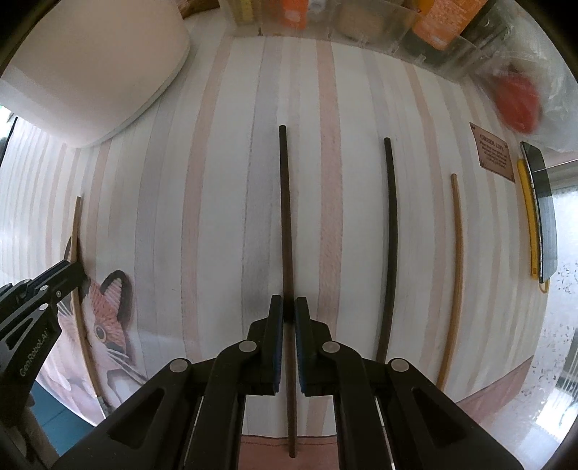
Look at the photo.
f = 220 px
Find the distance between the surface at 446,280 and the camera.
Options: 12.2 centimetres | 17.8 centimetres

12.2 centimetres

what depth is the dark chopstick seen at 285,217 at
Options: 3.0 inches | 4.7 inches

4.7 inches

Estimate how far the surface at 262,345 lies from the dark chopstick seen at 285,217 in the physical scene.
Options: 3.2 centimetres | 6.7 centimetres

6.7 centimetres

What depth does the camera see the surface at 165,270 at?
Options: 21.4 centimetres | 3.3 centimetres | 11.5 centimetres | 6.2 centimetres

11.5 centimetres

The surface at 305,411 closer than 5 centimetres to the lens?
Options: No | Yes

No

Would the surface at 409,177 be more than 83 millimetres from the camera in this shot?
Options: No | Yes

Yes

